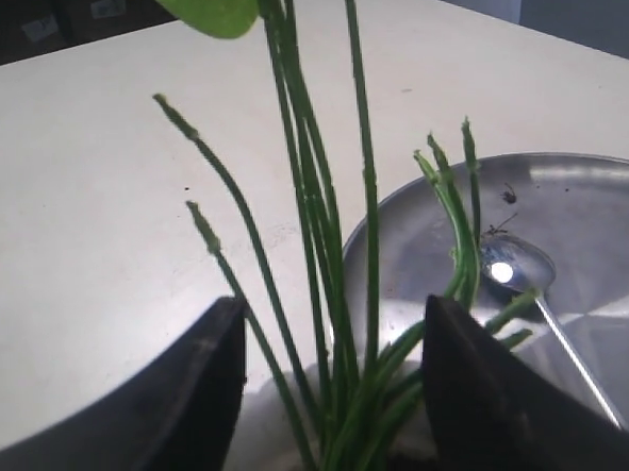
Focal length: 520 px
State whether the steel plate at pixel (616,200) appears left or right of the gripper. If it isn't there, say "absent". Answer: Right.
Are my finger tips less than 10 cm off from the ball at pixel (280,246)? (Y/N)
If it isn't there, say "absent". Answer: absent
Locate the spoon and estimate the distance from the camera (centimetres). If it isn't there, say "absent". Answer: (517,265), 30 cm
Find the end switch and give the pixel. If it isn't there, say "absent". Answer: absent
